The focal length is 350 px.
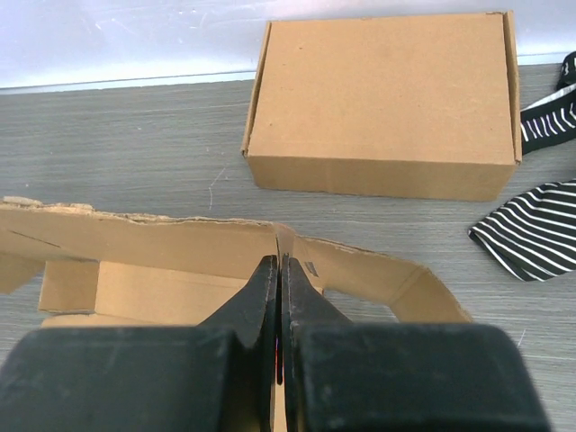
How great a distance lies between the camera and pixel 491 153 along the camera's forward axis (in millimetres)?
320

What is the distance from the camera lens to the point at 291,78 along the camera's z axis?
386 millimetres

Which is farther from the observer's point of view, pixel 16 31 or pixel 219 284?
pixel 16 31

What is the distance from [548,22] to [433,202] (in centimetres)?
24.7

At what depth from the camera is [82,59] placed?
19.62 inches

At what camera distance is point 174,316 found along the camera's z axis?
377 millimetres

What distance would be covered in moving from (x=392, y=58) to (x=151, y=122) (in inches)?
12.42

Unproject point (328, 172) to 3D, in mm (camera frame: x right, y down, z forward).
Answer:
(46, -49, 366)

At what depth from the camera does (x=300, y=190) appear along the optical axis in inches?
15.88

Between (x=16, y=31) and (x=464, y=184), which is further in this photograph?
(x=16, y=31)

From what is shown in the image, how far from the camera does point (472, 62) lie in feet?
1.16

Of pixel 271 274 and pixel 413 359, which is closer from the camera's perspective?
pixel 413 359

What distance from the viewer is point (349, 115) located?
0.36 m

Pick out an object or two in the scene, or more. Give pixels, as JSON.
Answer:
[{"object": "wall", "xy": [136, 238]}]

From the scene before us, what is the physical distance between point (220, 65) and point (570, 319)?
490mm

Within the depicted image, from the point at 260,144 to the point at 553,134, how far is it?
0.30 metres

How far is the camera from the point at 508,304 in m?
0.33

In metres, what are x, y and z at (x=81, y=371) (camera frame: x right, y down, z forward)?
(-0.018, 0.014, 0.032)
